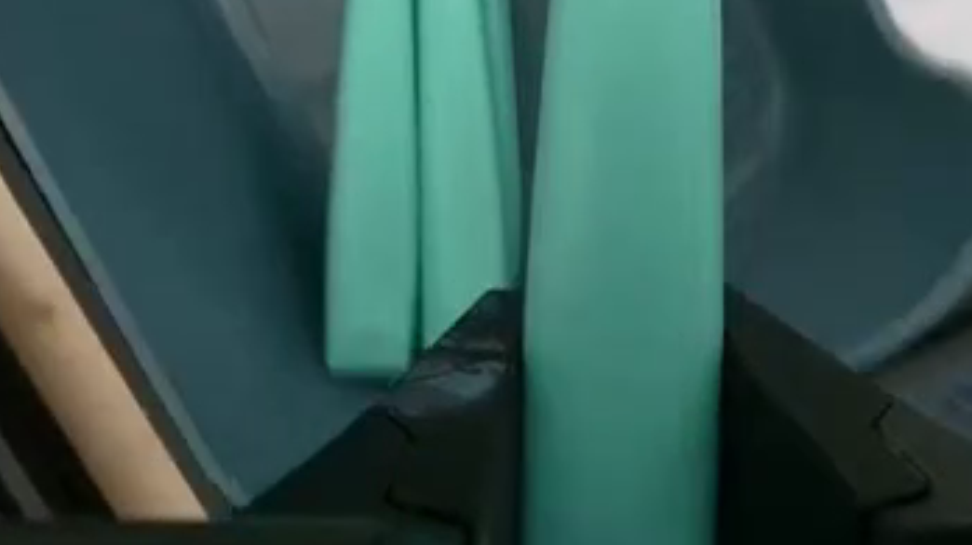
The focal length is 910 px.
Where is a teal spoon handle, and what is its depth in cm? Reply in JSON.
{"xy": [627, 197], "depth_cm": 8.6}
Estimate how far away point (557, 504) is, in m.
0.082
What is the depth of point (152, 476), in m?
0.257
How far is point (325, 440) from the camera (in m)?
0.207
